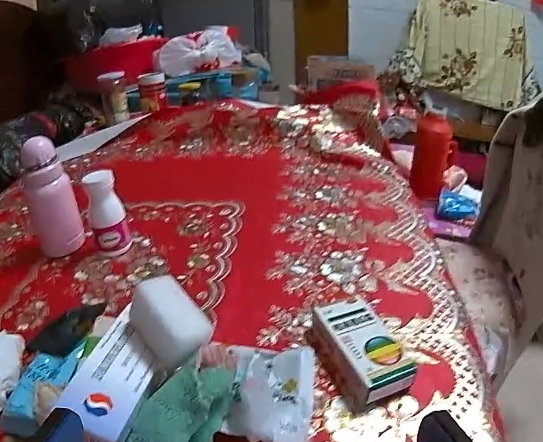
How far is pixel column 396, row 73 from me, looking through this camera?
~251.7 cm

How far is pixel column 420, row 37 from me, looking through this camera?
~239.9 cm

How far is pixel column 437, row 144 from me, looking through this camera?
~124.1 cm

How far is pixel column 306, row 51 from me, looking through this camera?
~266.3 cm

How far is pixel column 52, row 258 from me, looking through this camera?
~50.8 cm

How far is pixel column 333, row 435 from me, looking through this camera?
~27.6 cm

